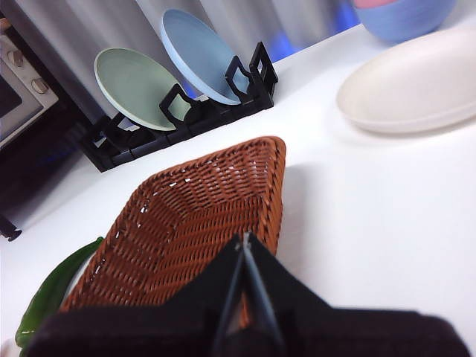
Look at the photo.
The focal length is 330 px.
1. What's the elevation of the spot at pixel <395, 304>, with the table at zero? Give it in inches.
0.0 inches.
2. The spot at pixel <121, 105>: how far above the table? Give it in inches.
4.5 inches.
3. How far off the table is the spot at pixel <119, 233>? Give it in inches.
2.3 inches.
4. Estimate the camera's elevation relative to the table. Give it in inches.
9.0 inches.
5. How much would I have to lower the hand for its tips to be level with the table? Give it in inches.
5.6 inches.
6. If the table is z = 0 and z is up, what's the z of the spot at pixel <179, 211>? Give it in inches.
0.7 inches.
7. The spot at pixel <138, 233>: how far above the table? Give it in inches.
1.7 inches.
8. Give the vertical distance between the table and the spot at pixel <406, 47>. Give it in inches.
1.0 inches.
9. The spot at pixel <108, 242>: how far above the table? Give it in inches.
2.5 inches.
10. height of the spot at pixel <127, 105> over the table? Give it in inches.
4.2 inches.
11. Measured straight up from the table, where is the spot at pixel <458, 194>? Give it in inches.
0.0 inches.
